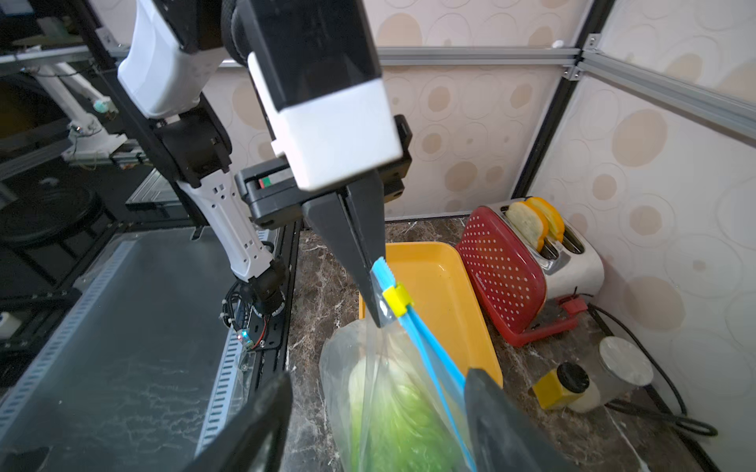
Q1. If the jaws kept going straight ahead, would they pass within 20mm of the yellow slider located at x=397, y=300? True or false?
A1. True

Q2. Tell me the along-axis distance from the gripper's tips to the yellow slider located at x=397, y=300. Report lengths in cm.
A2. 4.3cm

